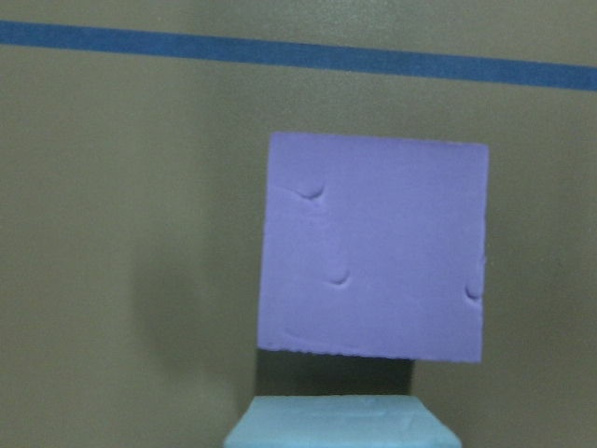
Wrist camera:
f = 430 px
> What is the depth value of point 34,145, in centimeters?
Point 34,145 sits 18.2 cm from the camera.
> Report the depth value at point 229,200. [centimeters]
Point 229,200 has a depth from the camera of 18.0 cm.
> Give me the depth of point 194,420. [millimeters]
The distance between the lens and point 194,420 is 177 mm.
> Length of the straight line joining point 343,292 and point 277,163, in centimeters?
Measured point to point, point 343,292 and point 277,163 are 4.0 cm apart.
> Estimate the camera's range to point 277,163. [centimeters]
Point 277,163 has a depth from the camera of 11.9 cm.
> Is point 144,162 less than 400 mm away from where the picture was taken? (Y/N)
Y
